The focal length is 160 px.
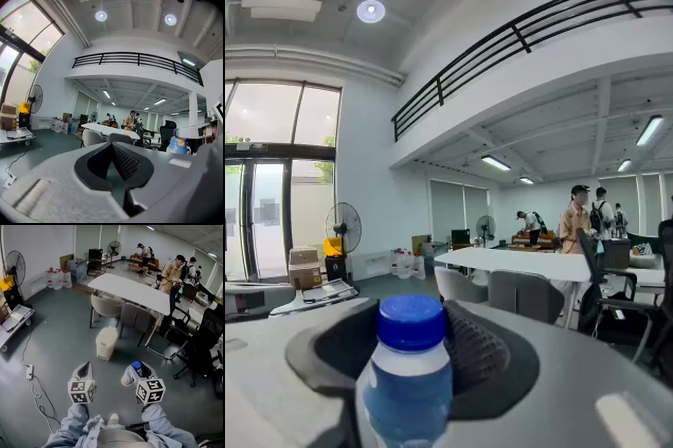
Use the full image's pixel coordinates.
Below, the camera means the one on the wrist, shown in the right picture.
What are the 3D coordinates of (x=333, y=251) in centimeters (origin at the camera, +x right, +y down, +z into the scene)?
(-211.9, 53.4, 246.9)

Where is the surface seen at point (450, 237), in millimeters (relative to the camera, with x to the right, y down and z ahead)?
(73, 435, 5117)

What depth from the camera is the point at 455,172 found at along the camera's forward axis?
17.310ft

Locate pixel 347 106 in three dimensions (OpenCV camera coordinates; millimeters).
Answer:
(-2122, -2665, 2602)

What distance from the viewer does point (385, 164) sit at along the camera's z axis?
3.35 metres

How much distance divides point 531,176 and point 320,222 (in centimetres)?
661.5

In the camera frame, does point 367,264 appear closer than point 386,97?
Yes

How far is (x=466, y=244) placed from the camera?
4.66 m

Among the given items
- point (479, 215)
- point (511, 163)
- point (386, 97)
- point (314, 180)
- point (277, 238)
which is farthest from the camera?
point (479, 215)

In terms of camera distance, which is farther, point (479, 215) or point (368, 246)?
point (479, 215)

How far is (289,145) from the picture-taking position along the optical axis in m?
2.00

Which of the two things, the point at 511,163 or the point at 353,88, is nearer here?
the point at 353,88

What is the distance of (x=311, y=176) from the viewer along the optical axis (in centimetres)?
243.0

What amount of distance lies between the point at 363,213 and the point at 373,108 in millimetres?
2598

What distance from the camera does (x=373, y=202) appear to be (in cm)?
312.1

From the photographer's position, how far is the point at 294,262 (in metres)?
1.84

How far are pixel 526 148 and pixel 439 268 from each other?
3.78 metres

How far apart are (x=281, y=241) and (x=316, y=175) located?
1.55 metres

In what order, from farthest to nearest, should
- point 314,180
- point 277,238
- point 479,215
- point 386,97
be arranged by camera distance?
point 479,215
point 386,97
point 314,180
point 277,238

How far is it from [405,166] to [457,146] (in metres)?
1.37

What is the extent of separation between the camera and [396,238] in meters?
3.54

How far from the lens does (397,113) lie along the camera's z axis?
320.2cm

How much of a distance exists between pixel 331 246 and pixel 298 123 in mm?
2781
